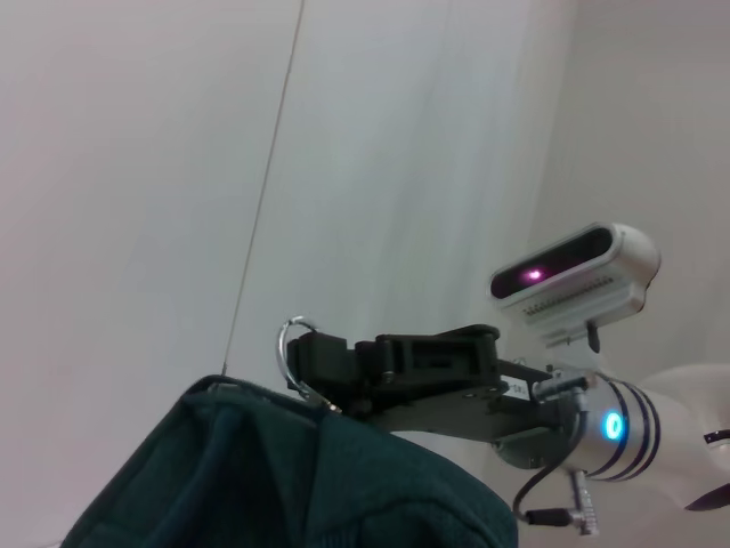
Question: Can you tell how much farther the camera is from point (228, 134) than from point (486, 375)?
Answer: 28.1cm.

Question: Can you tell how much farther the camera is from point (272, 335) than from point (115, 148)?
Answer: 20.7cm.

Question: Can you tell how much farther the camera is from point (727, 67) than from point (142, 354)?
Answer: 90.8cm.

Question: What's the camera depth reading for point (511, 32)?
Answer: 119.9cm.

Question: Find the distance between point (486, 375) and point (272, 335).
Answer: 41.4cm.

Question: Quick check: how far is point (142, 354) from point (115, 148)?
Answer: 16.4cm.

